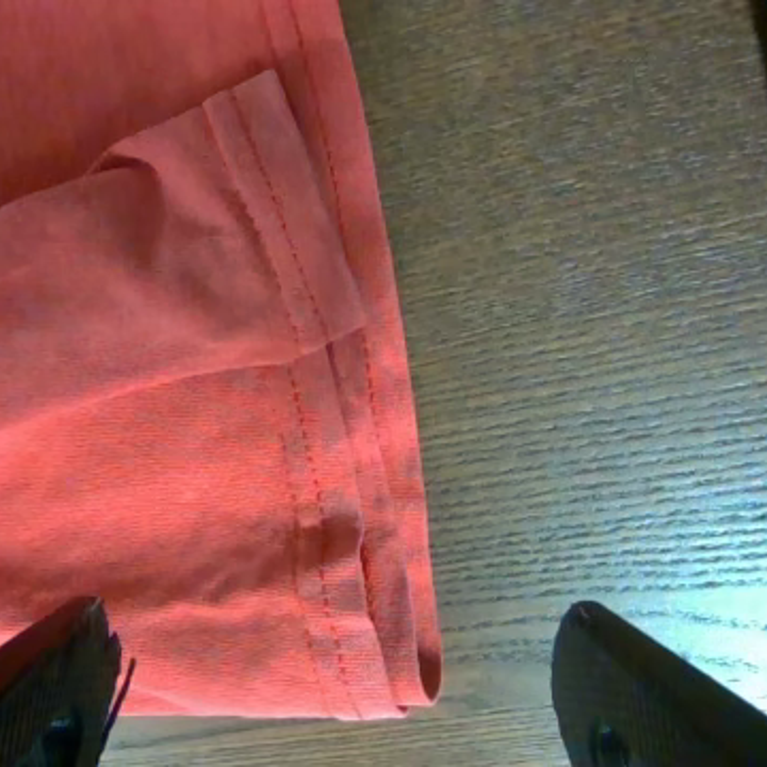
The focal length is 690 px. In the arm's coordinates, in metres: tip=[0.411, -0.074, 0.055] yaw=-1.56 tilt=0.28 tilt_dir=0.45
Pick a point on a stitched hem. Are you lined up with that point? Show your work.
Stitched hem: at (331, 422)
Spot straight below the gripper: (365, 499)
Gap right in the image ≈ -0.008 m
Gap up in the image ≈ 0.017 m
Image right, in the arm's axes = (cos(yaw), sin(yaw)) = (cos(-1.56), sin(-1.56)) = (0.011, -1.000)
Image up, in the arm's axes = (-sin(yaw), cos(yaw)) = (1.000, 0.011)
Move = gap right × image right + gap up × image up = -0.008 × (0.011, -1.000) + 0.017 × (1.000, 0.011) = (0.017, 0.008) m
Target = tip + move = (0.411, -0.074) + (0.017, 0.008) = (0.428, -0.066) m
Distance to move = √(0.017² + 0.008²) = 0.019 m
Lined up (within 0.02 m)? 0.019 < 0.02, so yes
